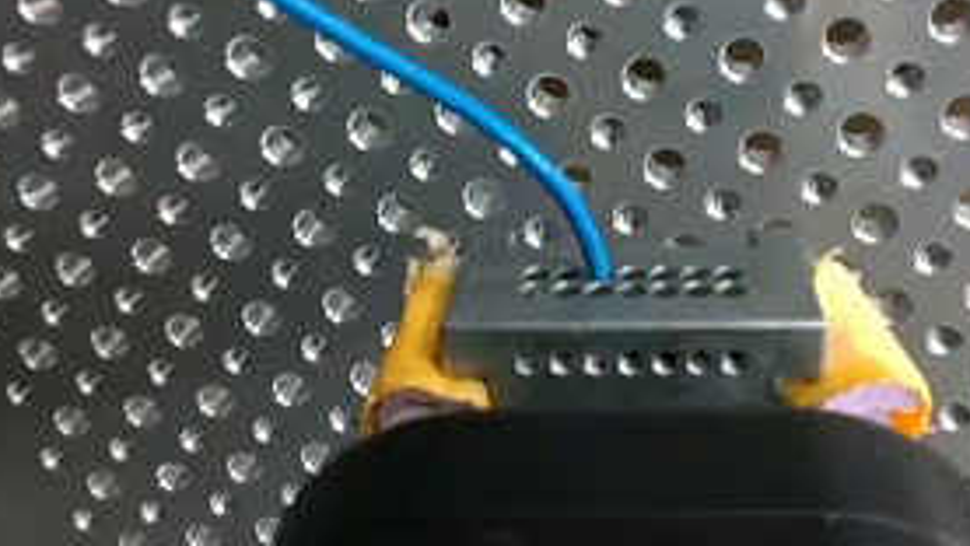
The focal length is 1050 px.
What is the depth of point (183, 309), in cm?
24.7
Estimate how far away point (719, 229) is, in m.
0.223
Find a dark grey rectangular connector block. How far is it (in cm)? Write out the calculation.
Pixel: (684, 337)
Endpoints: (444, 332), (822, 316)
Size in the image = sqrt((822 - 444)**2 + (332 - 316)**2) = 378 px
True size ~ 4.0 cm
Distance = focal length * true size / size in the image = 1050 * 4.0 / 378 = 11.1 cm
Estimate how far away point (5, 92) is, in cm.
23.0
